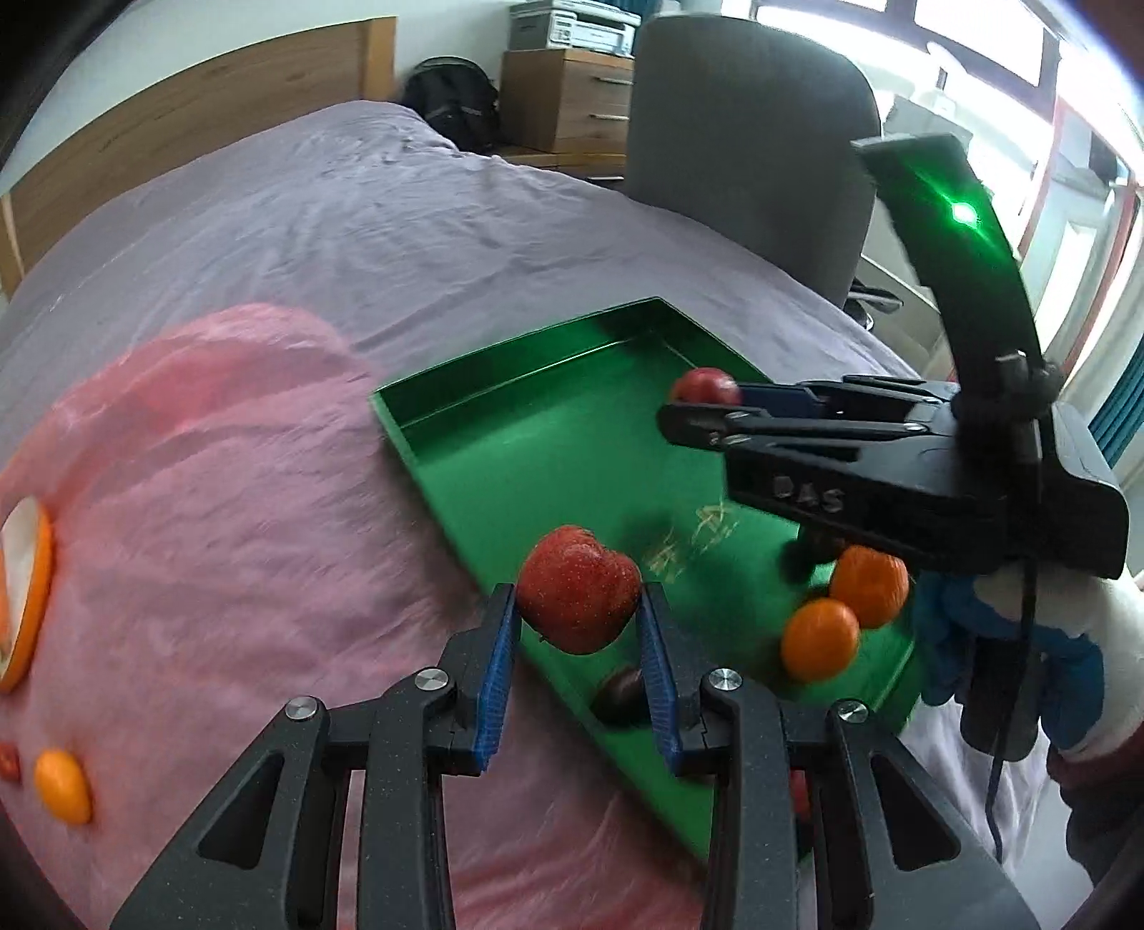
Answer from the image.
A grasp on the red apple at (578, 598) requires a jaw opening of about 3 cm.
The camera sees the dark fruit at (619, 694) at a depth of 15 cm.
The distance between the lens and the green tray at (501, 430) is 25 cm.
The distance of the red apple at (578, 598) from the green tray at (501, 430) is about 16 cm.
